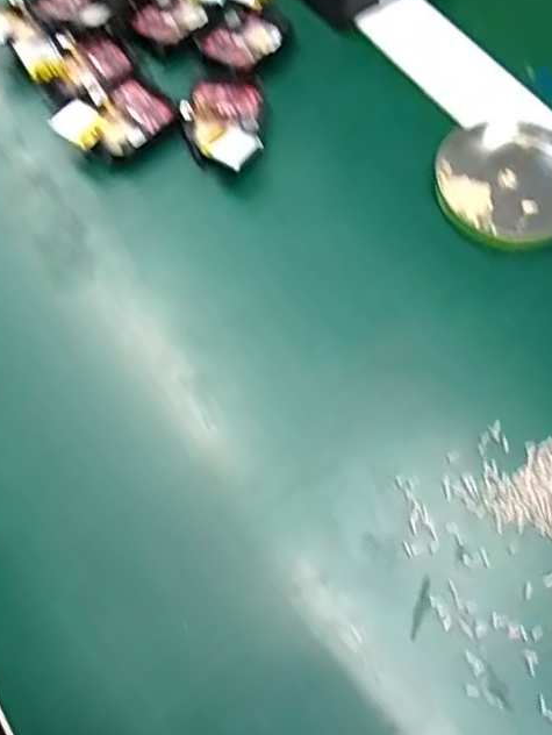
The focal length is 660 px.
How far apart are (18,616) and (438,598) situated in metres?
0.15

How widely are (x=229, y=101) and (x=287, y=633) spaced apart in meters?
0.24

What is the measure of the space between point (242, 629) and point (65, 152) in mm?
237

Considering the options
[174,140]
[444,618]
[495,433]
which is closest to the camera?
[444,618]

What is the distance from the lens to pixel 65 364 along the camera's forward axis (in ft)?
0.93

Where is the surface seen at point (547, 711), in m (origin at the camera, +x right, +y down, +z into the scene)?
(0.092, 0.116, 0.216)

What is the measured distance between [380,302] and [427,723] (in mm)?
163

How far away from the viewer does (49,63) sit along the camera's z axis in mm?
333

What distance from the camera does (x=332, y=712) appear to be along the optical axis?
22.3 centimetres

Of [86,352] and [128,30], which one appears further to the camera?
[128,30]

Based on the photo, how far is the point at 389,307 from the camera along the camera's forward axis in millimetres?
285

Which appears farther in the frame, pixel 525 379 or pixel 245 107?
pixel 245 107

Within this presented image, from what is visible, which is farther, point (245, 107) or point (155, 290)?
point (245, 107)

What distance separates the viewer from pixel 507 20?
1.322 ft

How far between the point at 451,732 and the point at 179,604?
0.10 meters

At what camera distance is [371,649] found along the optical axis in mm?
230

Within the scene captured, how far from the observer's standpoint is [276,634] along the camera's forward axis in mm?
235

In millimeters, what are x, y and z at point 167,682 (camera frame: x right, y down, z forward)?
(-38, 110, 229)

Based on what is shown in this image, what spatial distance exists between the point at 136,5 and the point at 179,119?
8.2 centimetres

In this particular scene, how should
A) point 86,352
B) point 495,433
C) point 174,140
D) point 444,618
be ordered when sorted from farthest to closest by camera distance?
point 174,140, point 86,352, point 495,433, point 444,618

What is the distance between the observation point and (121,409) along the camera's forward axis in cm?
27.4

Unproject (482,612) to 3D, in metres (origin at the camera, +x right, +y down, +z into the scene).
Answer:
(0.074, 0.087, 0.231)

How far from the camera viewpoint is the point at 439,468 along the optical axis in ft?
0.83
